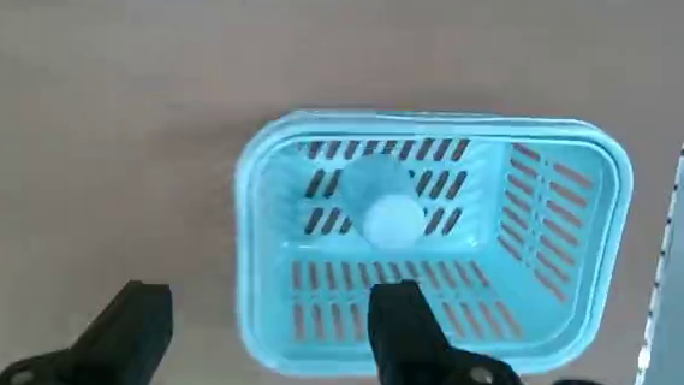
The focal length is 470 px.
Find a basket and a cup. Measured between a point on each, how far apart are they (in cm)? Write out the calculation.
Basket: at (552, 211), depth: about 39.5 cm
Cup: at (386, 208), depth: about 38.8 cm
Gap in the image plane: about 14.4 cm
Depth gap = 39.5 - 38.8 = 0.7 cm
Total distance = sqrt(gap in the image plane^2 + depth gap^2) = sqrt(14.4^2 + 0.7^2) = 14.4 cm
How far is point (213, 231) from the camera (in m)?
0.483
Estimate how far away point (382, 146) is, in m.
0.465
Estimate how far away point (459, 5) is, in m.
0.434
